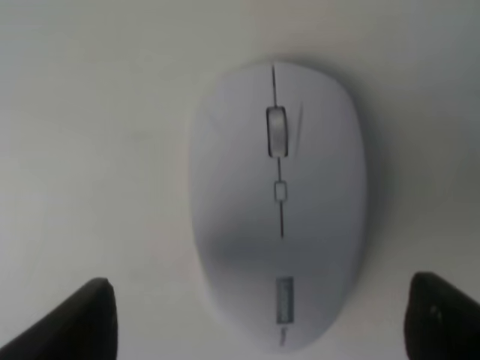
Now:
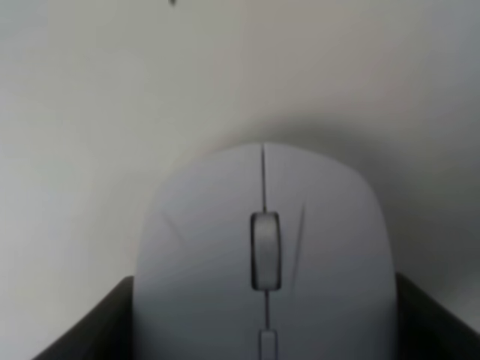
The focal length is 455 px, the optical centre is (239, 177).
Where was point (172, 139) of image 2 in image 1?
[216, 73]
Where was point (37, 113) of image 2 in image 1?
[119, 52]
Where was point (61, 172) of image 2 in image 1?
[135, 97]
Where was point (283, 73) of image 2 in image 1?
[299, 26]
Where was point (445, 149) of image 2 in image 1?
[416, 84]
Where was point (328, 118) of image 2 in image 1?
[331, 59]
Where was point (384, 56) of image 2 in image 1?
[372, 14]
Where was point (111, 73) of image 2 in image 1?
[174, 23]
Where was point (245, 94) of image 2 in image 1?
[271, 40]
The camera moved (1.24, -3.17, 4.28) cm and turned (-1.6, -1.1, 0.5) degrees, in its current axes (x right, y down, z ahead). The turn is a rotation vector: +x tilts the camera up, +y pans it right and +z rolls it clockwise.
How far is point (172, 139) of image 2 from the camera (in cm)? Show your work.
Same point in image 1: (216, 73)
Lens distortion: small
Corrected for the turn = (216, 73) rotated by (1.6, 1.1, -0.5) degrees = (224, 60)
Shift in y = 60 - 139 = -79 px
Pixels from centre = 60 - 177 = -117 px
Depth = (focal length * move down - pixels from centre * move ahead) / shift = (455 * (-3.17) - (-117) * 4.28) / (-79) = (-1442.35 - (-500.76)) / (-79) = -941.59 / (-79) = 11.9 cm
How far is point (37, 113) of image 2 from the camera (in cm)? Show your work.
Same point in image 1: (119, 52)
Lens distortion: small
Corrected for the turn = (119, 52) rotated by (1.6, 1.1, -0.5) degrees = (126, 40)
Shift in x = 126 - 37 = 89 px
Pixels from centre = 126 - 239 = -113 px
Depth = (focal length * move right - pixels from centre * move ahead) / shift = (455 * 1.24 - (-113) * 4.28) / 89 = (564.2 - (-483.64)) / 89 = 1047.84 / 89 = 11.8 cm
